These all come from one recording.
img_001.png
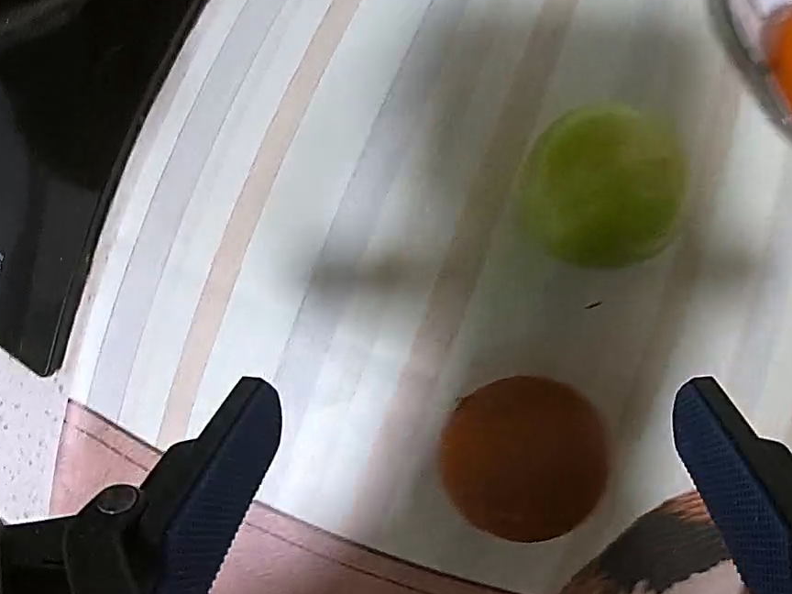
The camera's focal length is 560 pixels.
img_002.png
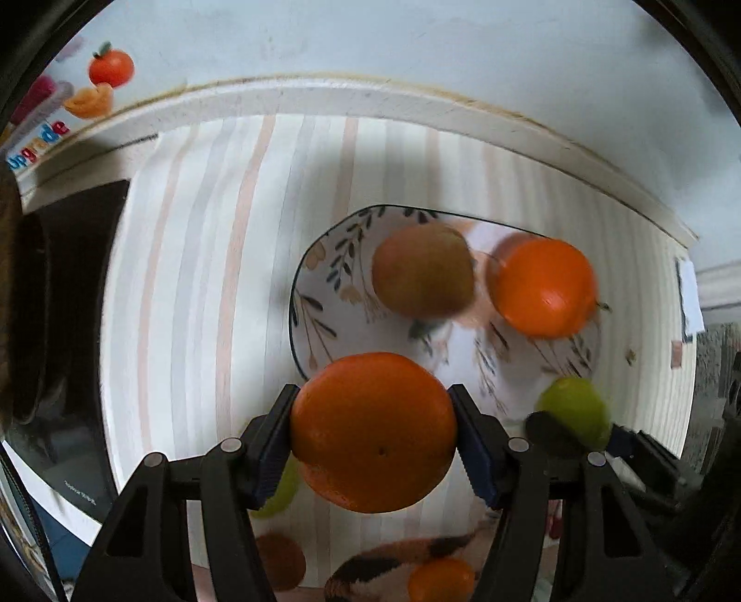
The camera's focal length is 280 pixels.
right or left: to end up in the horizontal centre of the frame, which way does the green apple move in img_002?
left

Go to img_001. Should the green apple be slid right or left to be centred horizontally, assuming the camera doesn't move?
left

